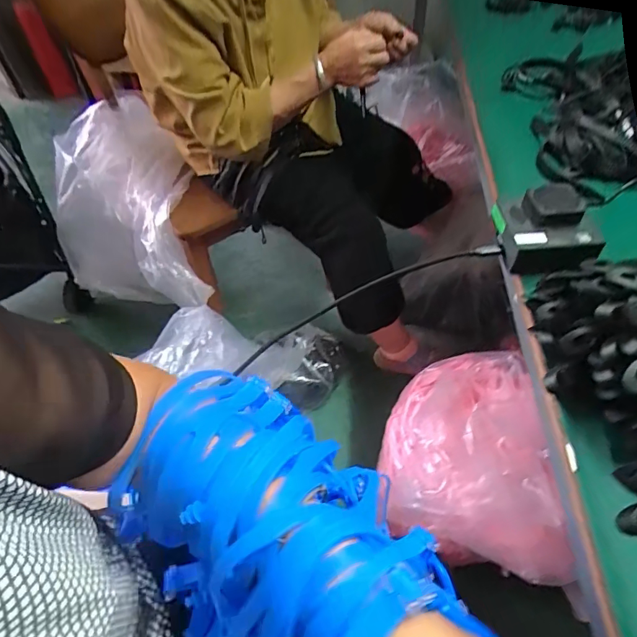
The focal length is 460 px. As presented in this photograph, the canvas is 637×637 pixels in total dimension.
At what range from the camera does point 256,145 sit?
0.815 metres

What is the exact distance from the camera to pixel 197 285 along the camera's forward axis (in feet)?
3.210

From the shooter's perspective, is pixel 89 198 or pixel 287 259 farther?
pixel 287 259

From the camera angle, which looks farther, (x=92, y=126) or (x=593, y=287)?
(x=92, y=126)

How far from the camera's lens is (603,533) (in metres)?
0.279

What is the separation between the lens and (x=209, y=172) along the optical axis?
3.168 ft

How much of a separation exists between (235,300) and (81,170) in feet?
1.644

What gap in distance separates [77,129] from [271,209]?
61.3 cm

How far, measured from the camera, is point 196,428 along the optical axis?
0.897ft

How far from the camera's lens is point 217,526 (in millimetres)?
237

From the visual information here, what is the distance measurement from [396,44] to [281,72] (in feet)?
0.724

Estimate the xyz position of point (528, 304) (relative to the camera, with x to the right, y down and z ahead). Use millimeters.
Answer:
(172, -11, 373)

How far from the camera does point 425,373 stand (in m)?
0.949

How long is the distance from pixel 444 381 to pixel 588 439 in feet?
1.962

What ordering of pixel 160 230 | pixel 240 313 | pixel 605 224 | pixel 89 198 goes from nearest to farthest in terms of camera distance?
pixel 605 224 < pixel 160 230 < pixel 89 198 < pixel 240 313

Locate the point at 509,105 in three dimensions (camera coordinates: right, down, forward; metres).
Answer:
(0.261, -0.292, 0.626)

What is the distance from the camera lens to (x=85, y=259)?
4.053 ft

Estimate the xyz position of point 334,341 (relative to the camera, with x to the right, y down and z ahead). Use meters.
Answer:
(0.042, 0.060, 1.178)

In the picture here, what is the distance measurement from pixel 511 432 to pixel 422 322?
0.553 m

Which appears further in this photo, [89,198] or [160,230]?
[89,198]

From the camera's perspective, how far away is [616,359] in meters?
0.297

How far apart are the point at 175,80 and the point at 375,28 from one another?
348mm

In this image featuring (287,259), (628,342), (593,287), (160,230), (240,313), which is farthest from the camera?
(287,259)
